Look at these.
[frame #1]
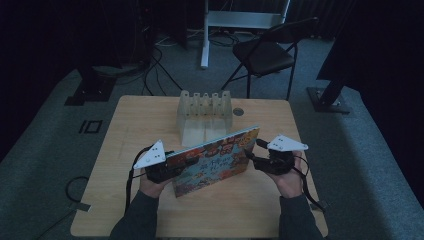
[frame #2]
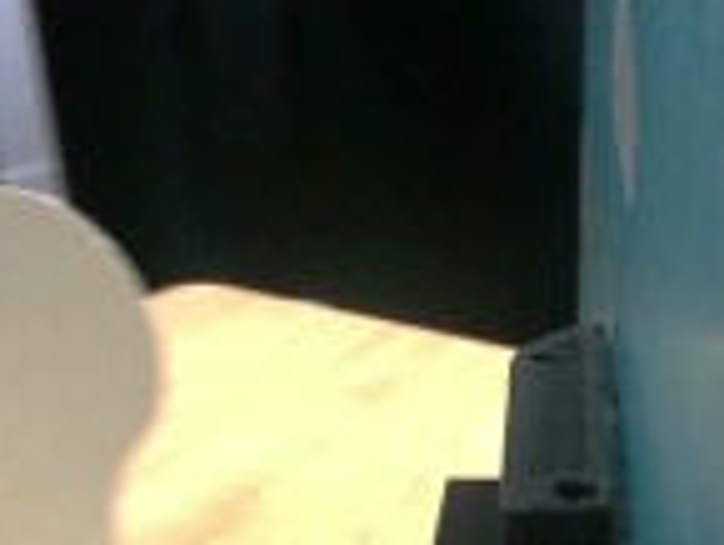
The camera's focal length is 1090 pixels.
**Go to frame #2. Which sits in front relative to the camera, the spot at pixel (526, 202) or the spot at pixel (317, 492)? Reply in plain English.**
Between the spot at pixel (317, 492) and the spot at pixel (526, 202), the nearer to the camera turns out to be the spot at pixel (317, 492).

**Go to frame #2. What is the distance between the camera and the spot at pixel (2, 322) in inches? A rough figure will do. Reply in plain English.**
The scene depth at the spot at pixel (2, 322) is 13 in.

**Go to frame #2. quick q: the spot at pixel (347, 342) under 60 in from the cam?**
Yes.

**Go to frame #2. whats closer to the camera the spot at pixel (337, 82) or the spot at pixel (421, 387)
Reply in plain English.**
Checking the spot at pixel (337, 82) against the spot at pixel (421, 387), the one with less depth is the spot at pixel (421, 387).

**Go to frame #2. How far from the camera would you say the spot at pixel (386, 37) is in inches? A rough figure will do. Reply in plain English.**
The distance from the camera to the spot at pixel (386, 37) is 59 in.

